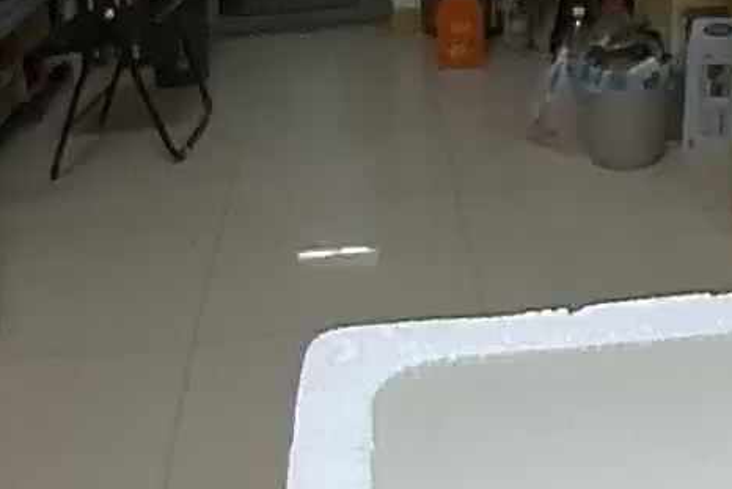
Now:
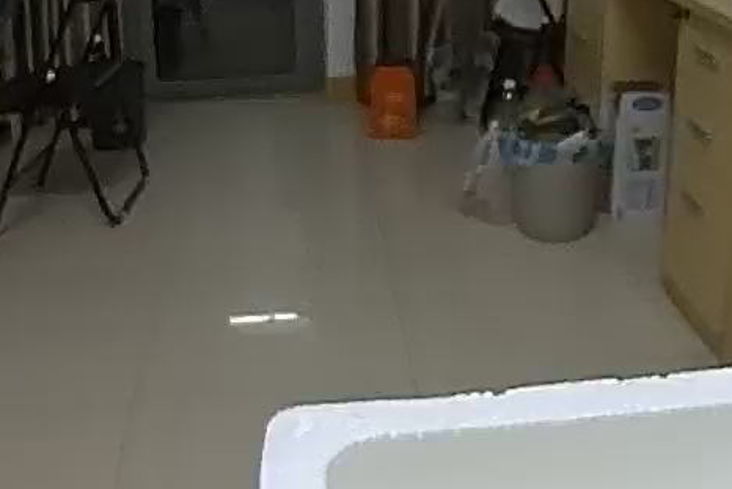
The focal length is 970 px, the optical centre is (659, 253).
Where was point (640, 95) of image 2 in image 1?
[711, 20]
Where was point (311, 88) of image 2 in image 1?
[377, 20]
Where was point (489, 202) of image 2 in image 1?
[558, 130]
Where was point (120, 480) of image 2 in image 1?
[183, 417]
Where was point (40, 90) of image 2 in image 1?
[99, 29]
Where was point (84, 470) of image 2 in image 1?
[146, 408]
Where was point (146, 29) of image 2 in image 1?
out of view
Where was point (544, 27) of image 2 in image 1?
out of view
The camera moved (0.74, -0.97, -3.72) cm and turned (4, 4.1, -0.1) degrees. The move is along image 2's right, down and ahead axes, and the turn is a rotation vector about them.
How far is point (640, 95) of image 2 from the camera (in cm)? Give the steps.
Match in image 1: (711, 20)
Lens distortion: small
Corrected for the turn = (711, 20) rotated by (-4, -4.1, 0.1) degrees = (642, 91)
Parallax in y = 91 - 95 = -4 px, too small to triangulate
Estimated depth: about 254.4 cm
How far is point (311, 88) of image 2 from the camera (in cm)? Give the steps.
Match in image 1: (377, 20)
Lens distortion: too large to triangulate
Estimated depth: about 367.5 cm
